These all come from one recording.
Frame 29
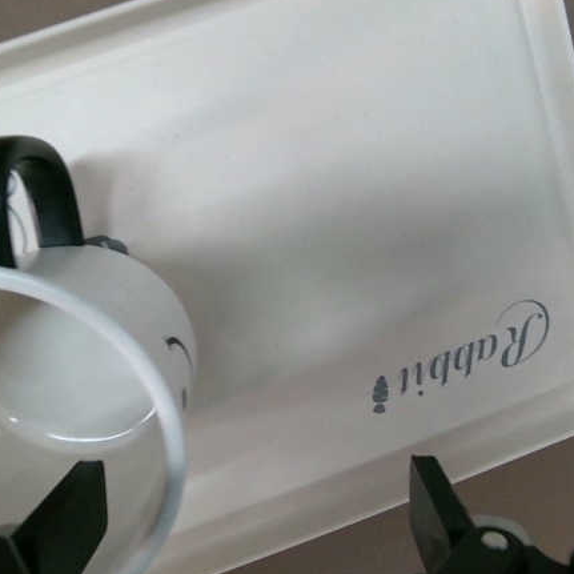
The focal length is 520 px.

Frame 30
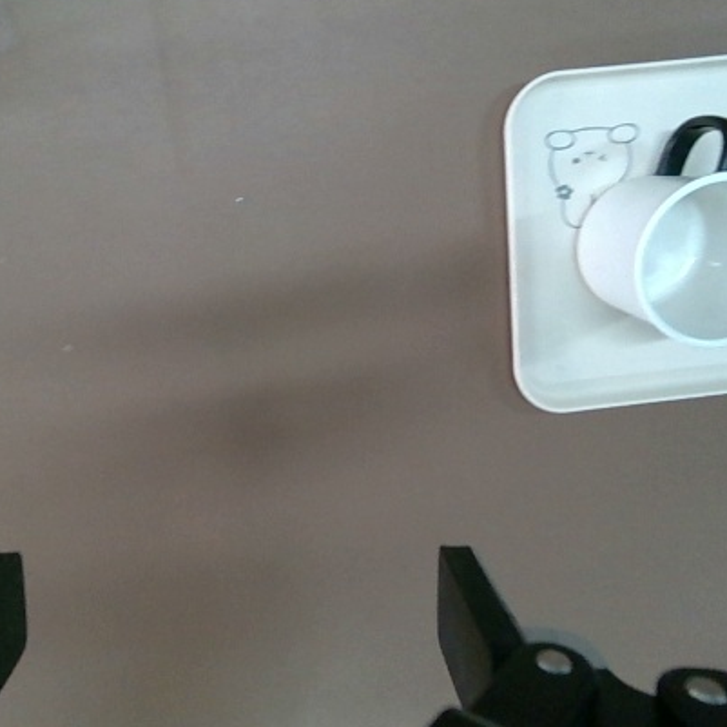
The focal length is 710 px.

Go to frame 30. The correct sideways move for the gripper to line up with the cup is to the right.
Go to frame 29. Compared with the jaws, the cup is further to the left in the image.
